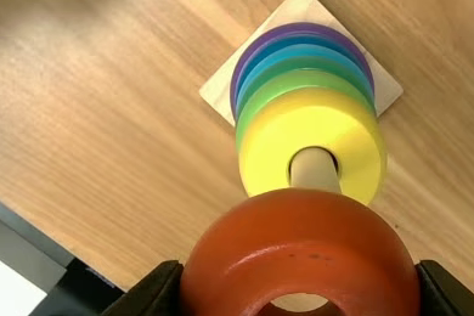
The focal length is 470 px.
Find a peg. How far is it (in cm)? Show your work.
Location: (314, 171)
Edges: (289, 165), (336, 171)
Apparent span = √((336 − 289)² + (171 − 165)²) = 47 px
True span ≈ 1.5 cm
Depth = focal length × true span / apparent span = 470 × 1.5 / 47 = 15.0 cm
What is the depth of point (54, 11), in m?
0.270
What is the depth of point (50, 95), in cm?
28.1
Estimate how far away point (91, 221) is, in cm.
30.3
